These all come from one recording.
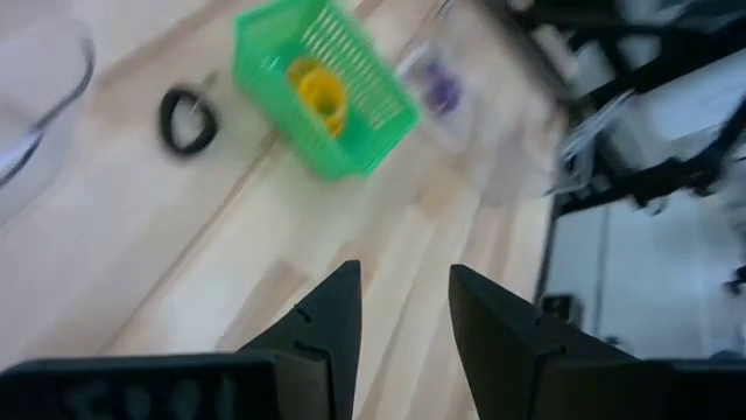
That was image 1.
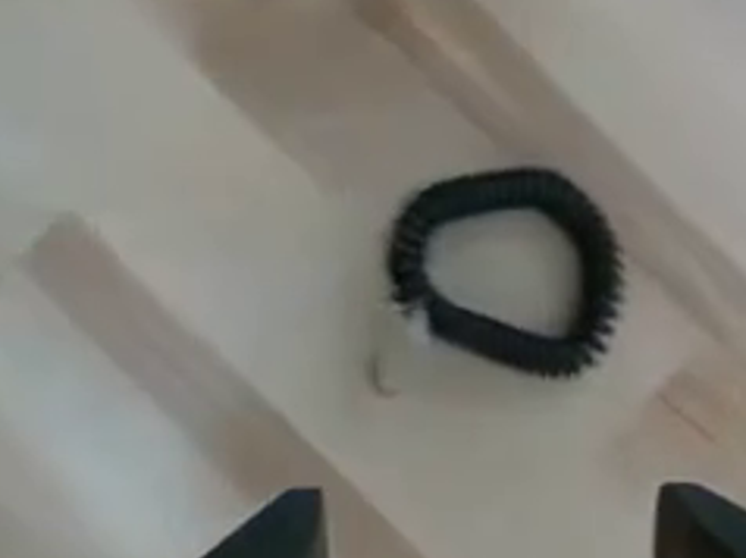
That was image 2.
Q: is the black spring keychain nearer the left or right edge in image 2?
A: Right.
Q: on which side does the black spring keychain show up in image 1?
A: Left.
